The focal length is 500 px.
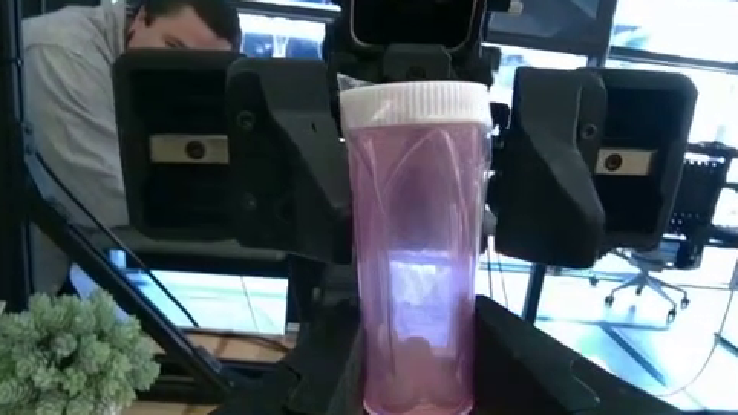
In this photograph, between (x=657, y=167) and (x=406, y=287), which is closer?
(x=406, y=287)

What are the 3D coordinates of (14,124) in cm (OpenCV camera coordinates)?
(-34.1, -7.9, 47.8)

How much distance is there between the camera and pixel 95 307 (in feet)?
1.521

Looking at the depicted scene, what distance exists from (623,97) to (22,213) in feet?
1.794

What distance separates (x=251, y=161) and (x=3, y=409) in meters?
0.417

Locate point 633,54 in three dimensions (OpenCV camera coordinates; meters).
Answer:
(1.990, -1.151, 3.757)

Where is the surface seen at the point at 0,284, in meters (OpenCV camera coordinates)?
(-0.384, 0.080, 0.510)

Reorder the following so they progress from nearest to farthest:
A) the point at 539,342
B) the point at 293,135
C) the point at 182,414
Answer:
the point at 539,342
the point at 293,135
the point at 182,414

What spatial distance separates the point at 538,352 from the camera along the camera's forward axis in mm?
75

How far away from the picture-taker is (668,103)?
0.165 metres

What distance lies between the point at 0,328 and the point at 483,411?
19.65 inches

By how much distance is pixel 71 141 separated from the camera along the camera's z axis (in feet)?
2.830

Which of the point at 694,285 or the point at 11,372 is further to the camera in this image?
the point at 694,285

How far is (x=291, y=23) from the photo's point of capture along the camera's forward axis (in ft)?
10.855

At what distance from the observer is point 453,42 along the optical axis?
188 millimetres

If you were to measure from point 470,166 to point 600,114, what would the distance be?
0.083m

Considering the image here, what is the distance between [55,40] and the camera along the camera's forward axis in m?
0.862

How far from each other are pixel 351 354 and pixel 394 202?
0.029 metres

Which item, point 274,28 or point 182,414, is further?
point 274,28

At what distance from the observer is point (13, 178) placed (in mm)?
486

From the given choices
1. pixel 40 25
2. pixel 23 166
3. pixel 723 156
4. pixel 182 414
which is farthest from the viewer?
pixel 723 156

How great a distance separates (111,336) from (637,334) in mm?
3296

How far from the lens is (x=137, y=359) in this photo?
46.3 centimetres
